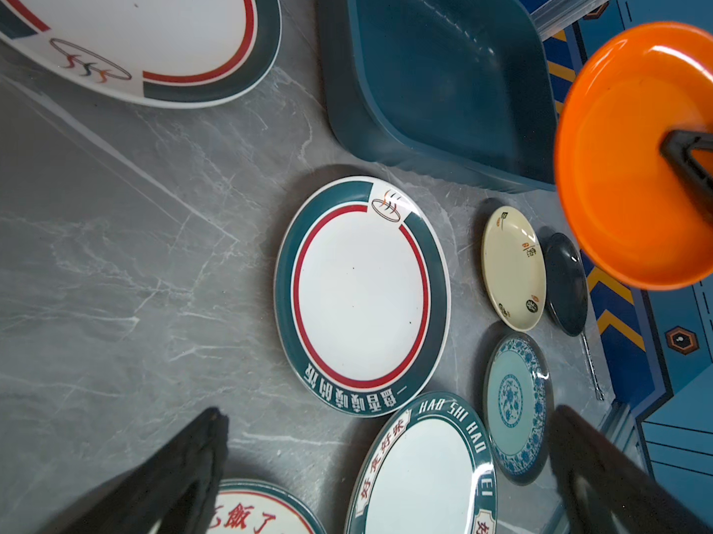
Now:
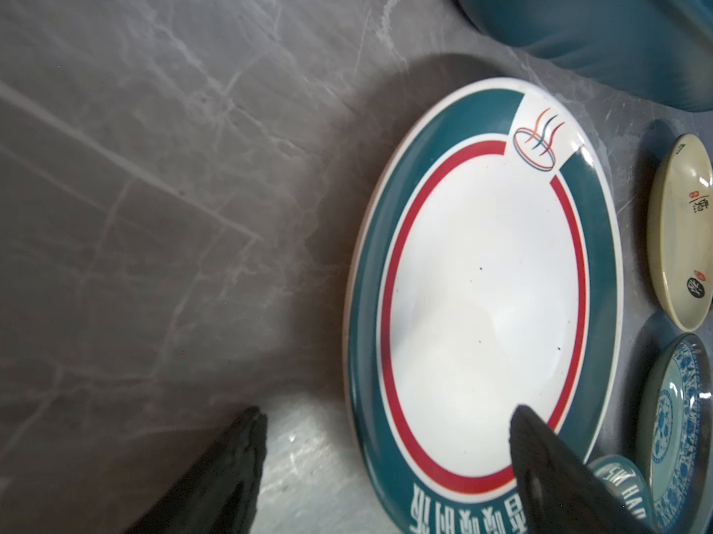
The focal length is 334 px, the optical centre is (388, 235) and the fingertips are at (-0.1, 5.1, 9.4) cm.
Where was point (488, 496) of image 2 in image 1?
[356, 390]
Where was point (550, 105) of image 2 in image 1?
[390, 188]
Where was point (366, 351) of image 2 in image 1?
[285, 298]
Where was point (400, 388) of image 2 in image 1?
[304, 322]
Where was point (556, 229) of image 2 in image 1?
[404, 254]
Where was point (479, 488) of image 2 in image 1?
[350, 384]
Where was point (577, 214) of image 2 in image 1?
[418, 246]
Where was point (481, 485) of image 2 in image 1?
[352, 383]
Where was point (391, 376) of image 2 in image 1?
[299, 315]
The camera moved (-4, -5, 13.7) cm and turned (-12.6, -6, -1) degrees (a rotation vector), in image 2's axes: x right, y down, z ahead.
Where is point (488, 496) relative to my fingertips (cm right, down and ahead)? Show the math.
Same point in image 1: (356, 390)
Lens distortion: small
Without the rotation = (356, 390) rotated by (12.6, 6, 1) degrees = (390, 307)
Shift in y = 307 − 496 = -189 px
Pixels from centre = 307 − 235 = 72 px
Depth = (focal length × move down − pixels from centre × move ahead) ÷ shift = (334 × (-5) − 72 × 13.7) ÷ (-189) = (-1670 − 986.4) ÷ (-189) = -2656.4 ÷ (-189) = 14.1 cm
Right of the camera ≈ 4.2 cm
Down from the camera ≈ 10.3 cm
Offset = (right, down, depth) − fingertips = (4.2, 10.3, 14.1) − (-0.1, 5.1, 9.4) = (4.3, 5.2, 4.7) cm
Between the fingers? no
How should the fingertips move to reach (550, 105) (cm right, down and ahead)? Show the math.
Same point in image 1: (390, 188)
Lens distortion: small
Without the rotation = (390, 188) rotated by (12.6, 6, 1) degrees = (428, 109)
Shift in x = 428 − 550 = -122 px
Pixels from centre = 428 − 388 = 40 px
Depth = (focal length × move right − pixels from centre × move ahead) ÷ shift = (334 × (-4) − 40 × 13.7) ÷ (-122) = (-1336 − 548) ÷ (-122) = -1884 ÷ (-122) = 15.4 cm
Right of the camera ≈ 7.5 cm
Down from the camera ≈ -5.7 cm
Offset = (right, down, depth) − fingertips = (7.5, -5.7, 15.4) − (-0.1, 5.1, 9.4) = (7.6, -10.8, 6.0) cm
Between the fingers? no
